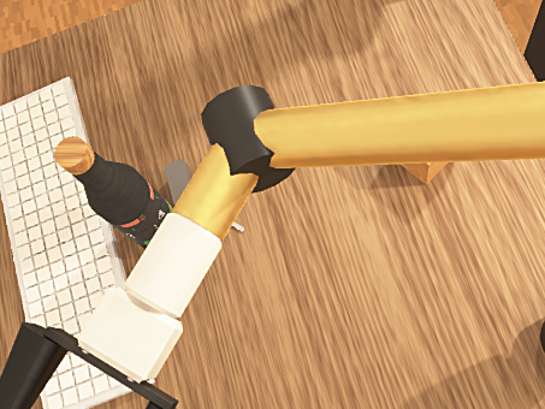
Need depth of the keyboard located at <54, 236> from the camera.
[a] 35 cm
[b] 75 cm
[b] 75 cm
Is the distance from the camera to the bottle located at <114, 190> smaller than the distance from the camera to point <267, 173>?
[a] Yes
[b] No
[b] No
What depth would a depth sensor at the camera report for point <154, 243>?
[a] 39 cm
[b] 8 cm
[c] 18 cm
[a] 39 cm
